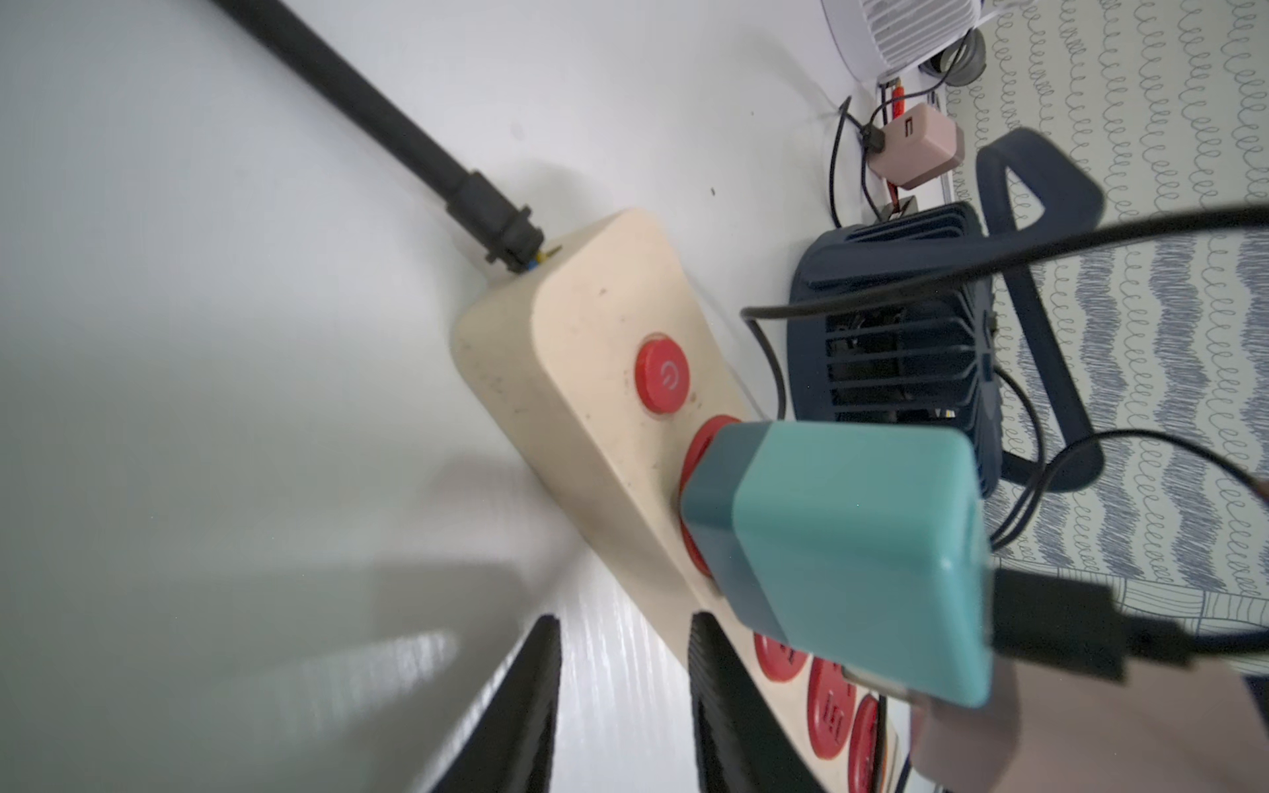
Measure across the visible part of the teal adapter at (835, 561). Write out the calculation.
Real size ≈ 4.2 cm
Endpoints: (833, 661), (839, 423)
Size in the image = sqrt((839 - 833)^2 + (661 - 423)^2) = 238 px
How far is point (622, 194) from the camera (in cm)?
12.9
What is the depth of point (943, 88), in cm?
54.9
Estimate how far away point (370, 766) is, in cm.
7.6
